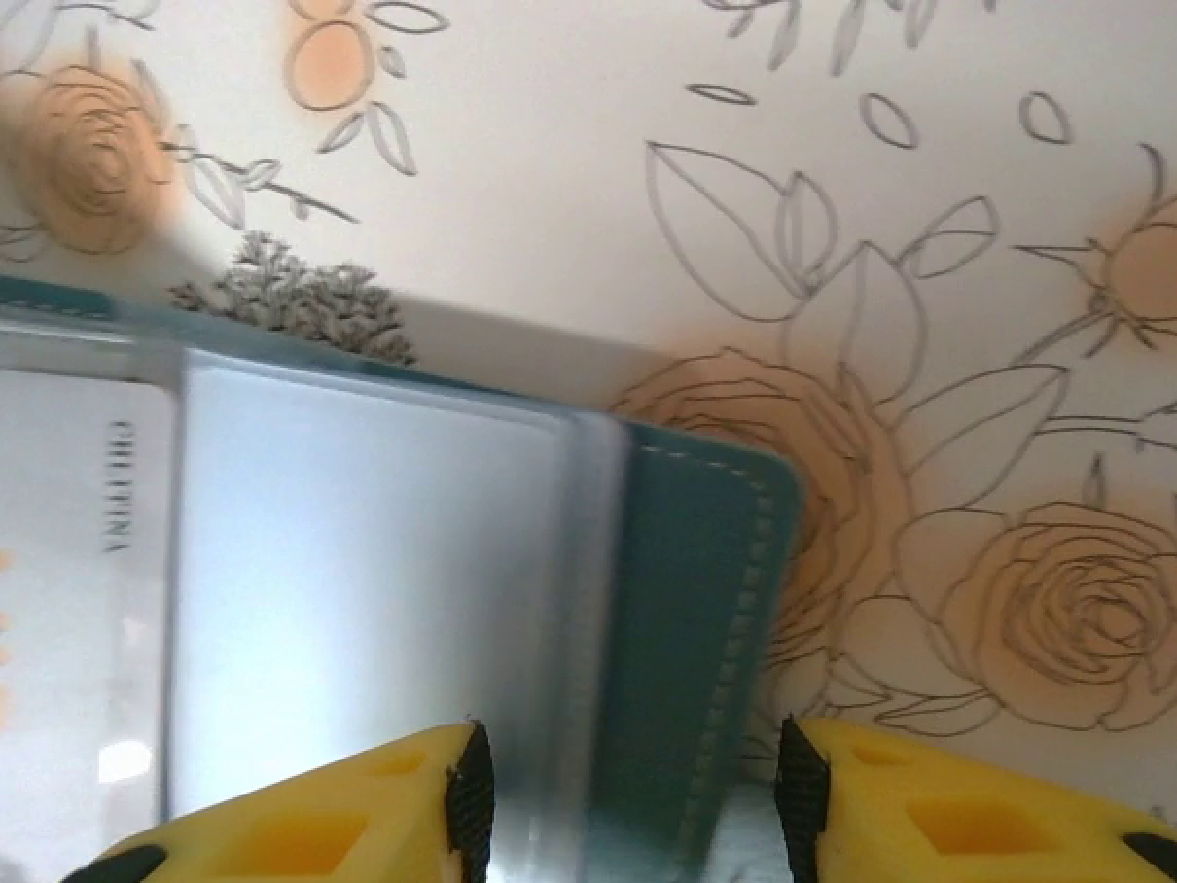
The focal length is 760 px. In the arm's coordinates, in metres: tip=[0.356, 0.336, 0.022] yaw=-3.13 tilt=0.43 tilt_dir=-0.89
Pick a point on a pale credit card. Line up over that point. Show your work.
Pale credit card: pixel (78, 586)
Spot straight below the gripper: (637, 755)
Gap right in the image ≈ -0.080 m
Gap up in the image ≈ 0.019 m
Image right, in the arm's axes = (cos(yaw), sin(yaw)) = (cos(-3.13), sin(-3.13)) = (-1.000, -0.012)
Image up, in the arm's axes = (-sin(yaw), cos(yaw)) = (0.012, -1.000)
Move = gap right × image right + gap up × image up = -0.080 × (-1.000, -0.012) + 0.019 × (0.012, -1.000) = (0.080, -0.018) m
Target = tip + move = (0.356, 0.336) + (0.080, -0.018) = (0.436, 0.318) m
Length of the move = √(0.080² + (-0.018)²) = 0.082 m
Lined up before the move (within 0.02 m)? 0.082 ≥ 0.02, so no
